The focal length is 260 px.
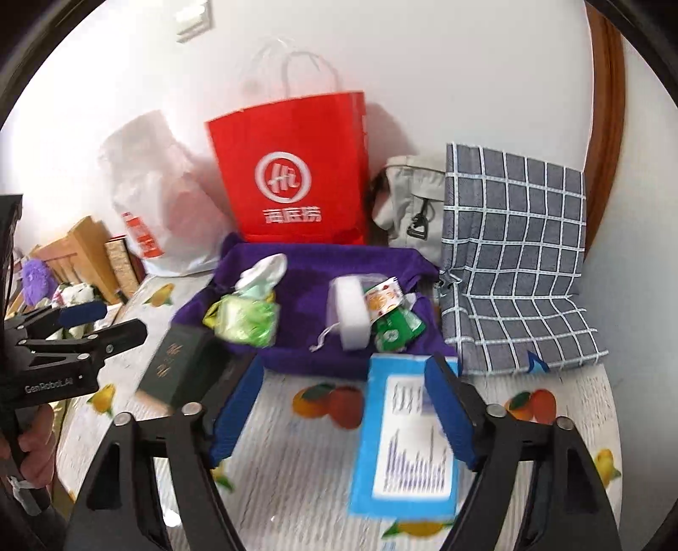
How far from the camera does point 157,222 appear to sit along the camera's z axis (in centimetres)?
33.9

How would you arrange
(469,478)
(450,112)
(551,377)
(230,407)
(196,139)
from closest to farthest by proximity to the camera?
1. (230,407)
2. (469,478)
3. (551,377)
4. (450,112)
5. (196,139)

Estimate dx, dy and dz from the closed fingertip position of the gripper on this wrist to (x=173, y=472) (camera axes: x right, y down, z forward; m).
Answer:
(-0.045, 0.011, -0.086)

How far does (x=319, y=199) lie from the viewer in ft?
1.239

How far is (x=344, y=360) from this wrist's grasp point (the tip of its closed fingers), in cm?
15.5

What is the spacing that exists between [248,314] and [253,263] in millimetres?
179

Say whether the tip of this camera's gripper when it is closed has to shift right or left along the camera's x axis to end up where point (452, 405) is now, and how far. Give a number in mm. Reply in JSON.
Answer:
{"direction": "right", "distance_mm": 37}

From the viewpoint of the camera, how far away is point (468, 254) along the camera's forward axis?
32.2 centimetres

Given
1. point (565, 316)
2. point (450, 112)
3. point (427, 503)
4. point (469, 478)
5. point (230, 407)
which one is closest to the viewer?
point (230, 407)

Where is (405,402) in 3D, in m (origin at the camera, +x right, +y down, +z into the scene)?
(0.054, 0.101, 0.213)

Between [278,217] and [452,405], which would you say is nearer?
[452,405]

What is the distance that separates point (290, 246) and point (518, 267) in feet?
1.211

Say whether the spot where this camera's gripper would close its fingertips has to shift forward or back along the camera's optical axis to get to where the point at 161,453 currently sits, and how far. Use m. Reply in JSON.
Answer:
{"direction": "back", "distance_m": 0.072}

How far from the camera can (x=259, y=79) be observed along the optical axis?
13.45 inches

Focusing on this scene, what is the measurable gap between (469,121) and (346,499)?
56.9 cm

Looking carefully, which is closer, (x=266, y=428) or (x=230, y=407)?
(x=230, y=407)

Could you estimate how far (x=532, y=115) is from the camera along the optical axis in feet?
1.002

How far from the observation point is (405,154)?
0.421 m

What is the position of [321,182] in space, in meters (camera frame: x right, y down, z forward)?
(-0.033, -0.154, 0.359)

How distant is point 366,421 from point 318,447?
0.257 feet

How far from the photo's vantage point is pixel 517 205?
0.933 ft

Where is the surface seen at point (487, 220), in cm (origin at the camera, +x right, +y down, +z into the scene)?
(18.4, -8.7, 29.2)

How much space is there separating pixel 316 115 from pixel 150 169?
27.0cm

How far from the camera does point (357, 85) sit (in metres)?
0.344

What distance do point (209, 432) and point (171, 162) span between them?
42.9cm

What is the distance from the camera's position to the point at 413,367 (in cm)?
23.5

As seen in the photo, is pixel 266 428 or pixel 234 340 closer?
pixel 266 428
